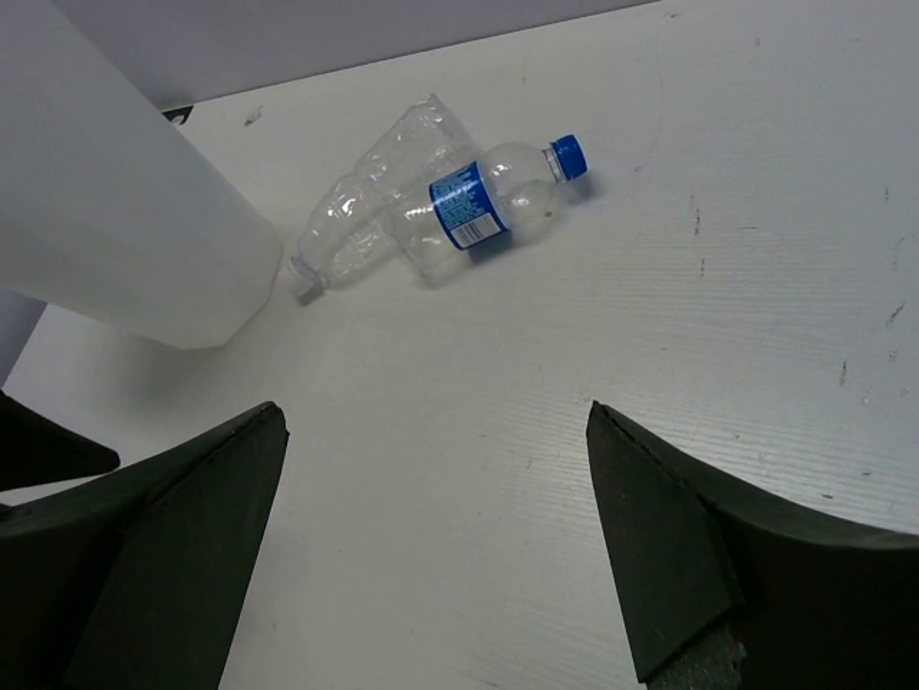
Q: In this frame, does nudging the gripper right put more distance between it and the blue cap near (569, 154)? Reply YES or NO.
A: NO.
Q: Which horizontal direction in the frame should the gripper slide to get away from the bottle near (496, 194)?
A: Left.
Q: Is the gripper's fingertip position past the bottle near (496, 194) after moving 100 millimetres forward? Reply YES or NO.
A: NO.
